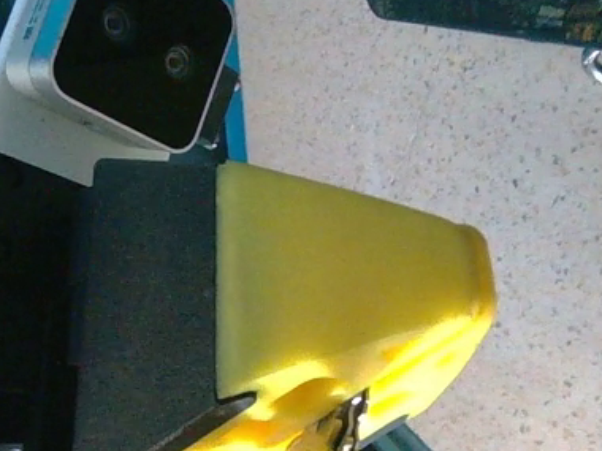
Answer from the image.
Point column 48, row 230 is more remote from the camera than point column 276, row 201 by 1.3 inches.
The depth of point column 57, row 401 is 4.5 inches.
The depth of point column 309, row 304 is 3.3 inches.
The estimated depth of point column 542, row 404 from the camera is 11.3 inches.
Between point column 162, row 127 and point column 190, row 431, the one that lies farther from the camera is point column 162, row 127.
